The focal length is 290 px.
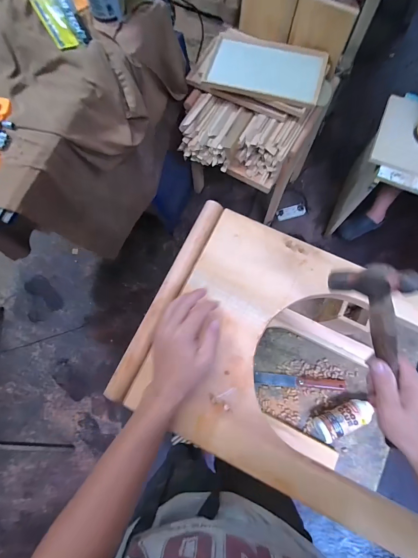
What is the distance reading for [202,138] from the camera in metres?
1.11

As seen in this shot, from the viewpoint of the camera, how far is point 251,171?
1.17 metres

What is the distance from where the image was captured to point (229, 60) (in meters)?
1.10

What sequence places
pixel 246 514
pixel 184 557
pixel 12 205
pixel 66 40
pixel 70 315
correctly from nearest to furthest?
pixel 184 557 → pixel 246 514 → pixel 12 205 → pixel 66 40 → pixel 70 315

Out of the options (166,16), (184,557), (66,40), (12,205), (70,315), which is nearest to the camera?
(184,557)

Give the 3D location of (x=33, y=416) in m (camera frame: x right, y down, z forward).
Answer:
(-0.883, 0.694, 1.399)

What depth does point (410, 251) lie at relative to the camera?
169.9 cm

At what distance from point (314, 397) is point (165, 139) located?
112.2cm

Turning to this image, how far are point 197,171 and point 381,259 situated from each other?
3.701ft

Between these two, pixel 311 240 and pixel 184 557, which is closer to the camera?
pixel 184 557

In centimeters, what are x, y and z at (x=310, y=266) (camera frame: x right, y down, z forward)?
(17.4, -2.0, 49.4)

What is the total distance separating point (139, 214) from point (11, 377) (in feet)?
3.50

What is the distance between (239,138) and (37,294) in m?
1.31

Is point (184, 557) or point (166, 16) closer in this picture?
point (184, 557)

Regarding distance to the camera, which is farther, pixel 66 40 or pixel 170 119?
pixel 170 119

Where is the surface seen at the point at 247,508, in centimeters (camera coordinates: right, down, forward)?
(6.8, 40.2, 47.9)

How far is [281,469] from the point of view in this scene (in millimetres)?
403

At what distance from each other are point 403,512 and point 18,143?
1.16 meters

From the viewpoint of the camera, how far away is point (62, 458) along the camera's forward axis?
134.7cm

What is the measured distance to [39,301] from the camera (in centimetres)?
158.7

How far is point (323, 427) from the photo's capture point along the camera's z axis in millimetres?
792

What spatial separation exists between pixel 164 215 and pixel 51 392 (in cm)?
109.5

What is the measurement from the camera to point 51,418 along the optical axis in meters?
1.37
